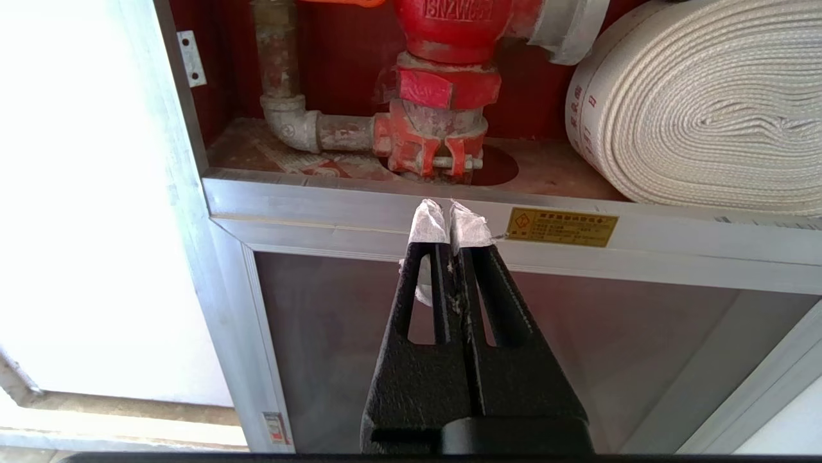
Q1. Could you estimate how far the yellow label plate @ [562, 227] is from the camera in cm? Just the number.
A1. 37.2

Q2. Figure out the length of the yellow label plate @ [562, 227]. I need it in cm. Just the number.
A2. 9.5

